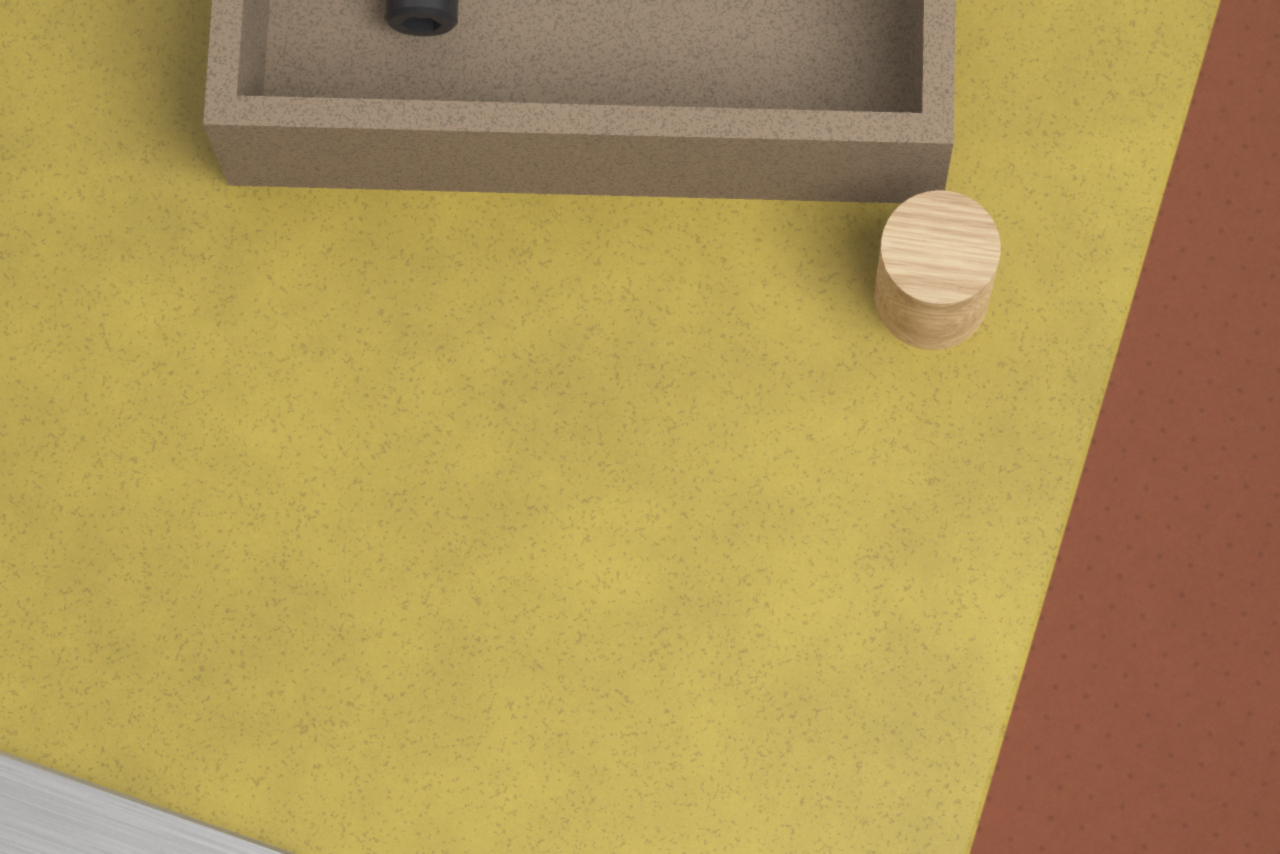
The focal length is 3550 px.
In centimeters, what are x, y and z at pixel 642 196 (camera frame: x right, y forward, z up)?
(0.1, 148.8, 9.7)

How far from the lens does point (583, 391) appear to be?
1466 mm

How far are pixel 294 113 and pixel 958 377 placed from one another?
293 millimetres

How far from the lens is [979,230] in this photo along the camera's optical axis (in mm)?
1413

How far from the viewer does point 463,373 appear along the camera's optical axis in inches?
57.86

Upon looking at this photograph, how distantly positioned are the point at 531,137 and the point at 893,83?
170mm

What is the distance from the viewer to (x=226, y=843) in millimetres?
1408

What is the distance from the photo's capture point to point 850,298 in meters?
1.474

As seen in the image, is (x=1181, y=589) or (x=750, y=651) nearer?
(x=750, y=651)

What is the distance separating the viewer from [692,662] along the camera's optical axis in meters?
1.435

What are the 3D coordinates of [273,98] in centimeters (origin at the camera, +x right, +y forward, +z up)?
(-14.7, 142.3, 13.2)

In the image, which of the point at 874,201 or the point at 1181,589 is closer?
the point at 874,201

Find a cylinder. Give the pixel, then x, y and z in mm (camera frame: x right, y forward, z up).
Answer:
[936, 269], at (118, 1409, 63)

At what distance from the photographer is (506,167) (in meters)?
1.459

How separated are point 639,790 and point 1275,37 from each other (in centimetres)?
123.8

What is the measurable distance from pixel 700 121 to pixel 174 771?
0.336 meters

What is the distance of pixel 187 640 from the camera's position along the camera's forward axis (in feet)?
4.733
